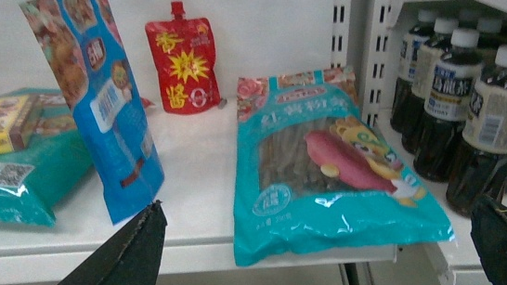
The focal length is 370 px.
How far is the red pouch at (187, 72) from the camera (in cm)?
57.3
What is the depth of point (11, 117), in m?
0.43
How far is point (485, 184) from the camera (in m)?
0.43
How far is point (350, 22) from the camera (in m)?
0.64
